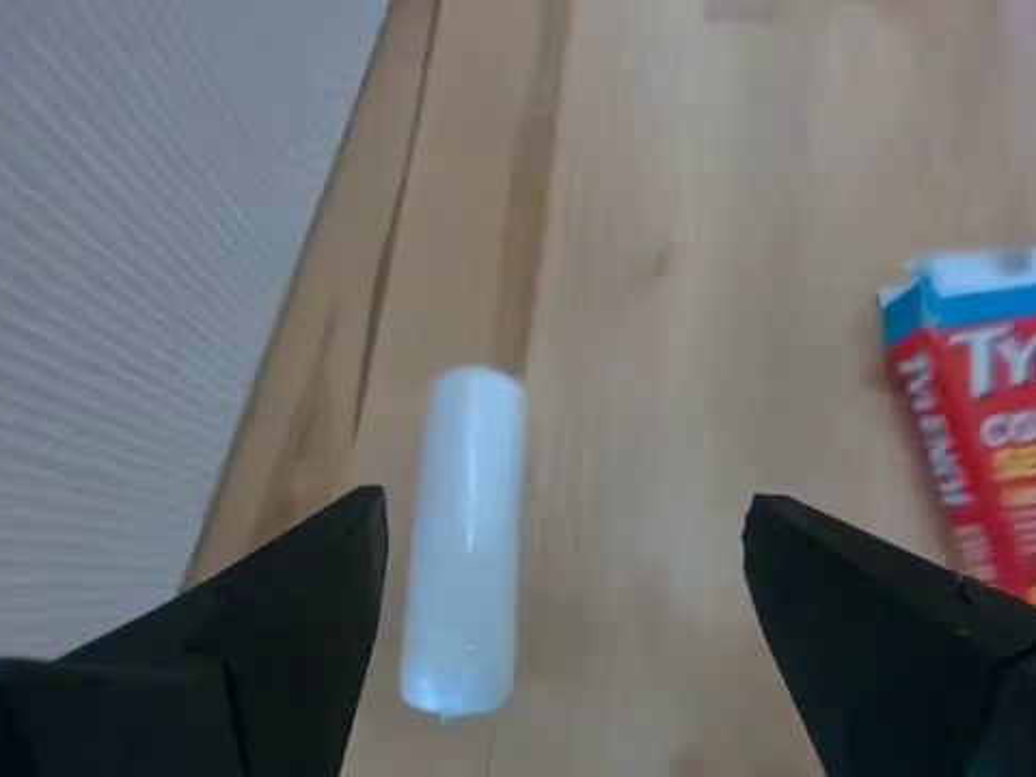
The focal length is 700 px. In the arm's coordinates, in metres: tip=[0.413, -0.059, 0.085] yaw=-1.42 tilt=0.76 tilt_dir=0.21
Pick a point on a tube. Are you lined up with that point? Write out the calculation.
Tube: at (462, 538)
Spot straight below the gripper: (559, 593)
Offset right in the picture ≈ -0.025 m
Offset up in the picture ≈ 0.012 m
Picture right, in the arm's axes = (cos(yaw), sin(yaw)) = (cos(-1.42), sin(-1.42)) = (0.150, -0.989)
Picture up, in the arm's axes = (-sin(yaw), cos(yaw)) = (0.989, 0.150)
Move = offset right · picture right + offset up · picture up = -0.025 · (0.150, -0.989) + 0.012 · (0.989, 0.150) = (0.008, 0.027) m
Target = tip + move = (0.413, -0.059) + (0.008, 0.027) = (0.421, -0.032) m
Length of the move = √(0.008² + 0.027²) = 0.028 m
Lined up (within 0.02 m)? 0.028 ≥ 0.02, so no
